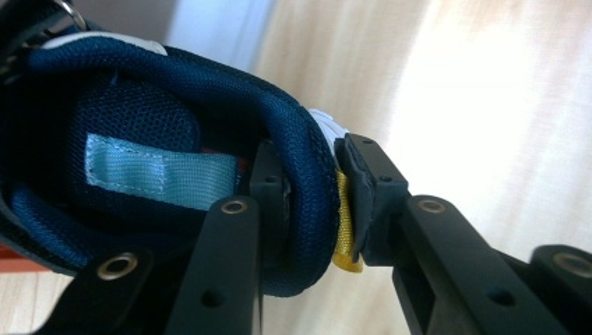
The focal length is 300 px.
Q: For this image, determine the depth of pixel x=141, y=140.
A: 10.0 centimeters
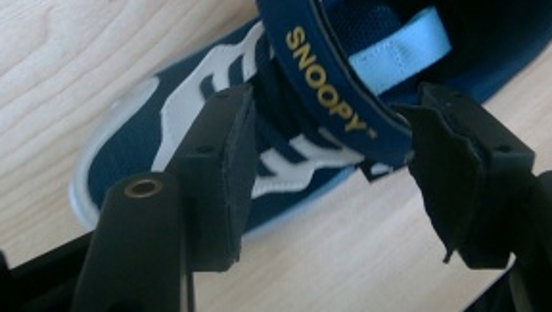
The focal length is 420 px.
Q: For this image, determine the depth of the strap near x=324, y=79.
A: 14.6 centimeters
